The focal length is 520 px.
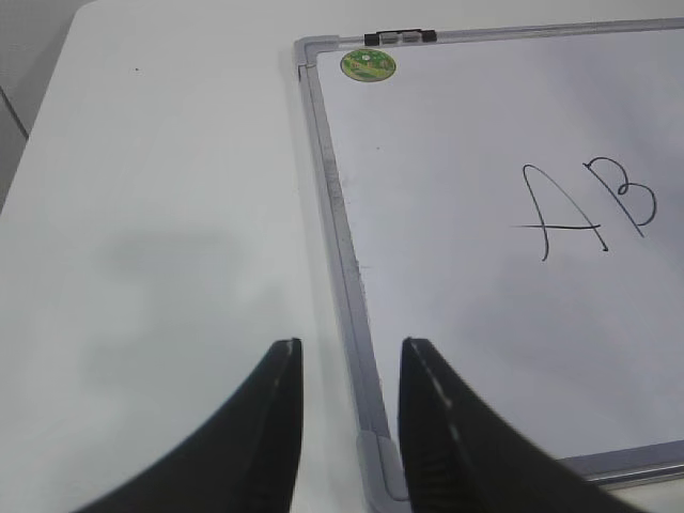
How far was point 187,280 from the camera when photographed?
13.94 inches

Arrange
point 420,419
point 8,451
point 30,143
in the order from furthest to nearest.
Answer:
point 30,143 > point 8,451 > point 420,419

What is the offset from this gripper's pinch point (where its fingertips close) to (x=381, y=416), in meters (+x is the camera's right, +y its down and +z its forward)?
(0.020, 0.067, 0.185)

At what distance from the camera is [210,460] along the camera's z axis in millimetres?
71

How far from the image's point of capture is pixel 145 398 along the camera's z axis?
0.308 meters

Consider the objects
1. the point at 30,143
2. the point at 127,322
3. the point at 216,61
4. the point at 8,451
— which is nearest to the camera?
the point at 8,451

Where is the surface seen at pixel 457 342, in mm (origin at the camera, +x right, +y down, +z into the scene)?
(74, 66, 334)

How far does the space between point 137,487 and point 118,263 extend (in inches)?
12.68

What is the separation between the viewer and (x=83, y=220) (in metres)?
0.380

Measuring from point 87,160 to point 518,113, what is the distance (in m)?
0.361

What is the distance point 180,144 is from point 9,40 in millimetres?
274

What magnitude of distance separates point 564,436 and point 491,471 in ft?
0.885

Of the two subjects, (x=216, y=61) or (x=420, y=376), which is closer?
(x=420, y=376)

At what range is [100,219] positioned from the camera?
38.0 cm

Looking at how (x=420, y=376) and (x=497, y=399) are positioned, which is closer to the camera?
(x=420, y=376)

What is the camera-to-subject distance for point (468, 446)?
76 millimetres

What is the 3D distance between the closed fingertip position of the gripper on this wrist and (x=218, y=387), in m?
0.214

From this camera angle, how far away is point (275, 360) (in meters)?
0.102

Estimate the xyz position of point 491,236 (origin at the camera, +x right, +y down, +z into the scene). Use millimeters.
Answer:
(109, -2, 384)

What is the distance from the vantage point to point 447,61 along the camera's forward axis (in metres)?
0.504

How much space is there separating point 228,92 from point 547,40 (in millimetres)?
320

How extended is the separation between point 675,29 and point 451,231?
1.239 ft

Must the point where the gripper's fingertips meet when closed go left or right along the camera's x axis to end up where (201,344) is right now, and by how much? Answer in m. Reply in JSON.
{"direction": "left", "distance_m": 0.090}

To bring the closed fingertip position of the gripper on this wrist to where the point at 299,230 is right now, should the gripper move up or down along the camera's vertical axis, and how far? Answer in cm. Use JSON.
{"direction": "up", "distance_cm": 4.2}

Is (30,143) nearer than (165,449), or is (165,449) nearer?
(165,449)

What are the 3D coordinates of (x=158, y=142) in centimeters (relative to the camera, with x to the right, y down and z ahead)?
(-14.8, -7.8, 42.7)

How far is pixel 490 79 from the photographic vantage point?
49.0cm
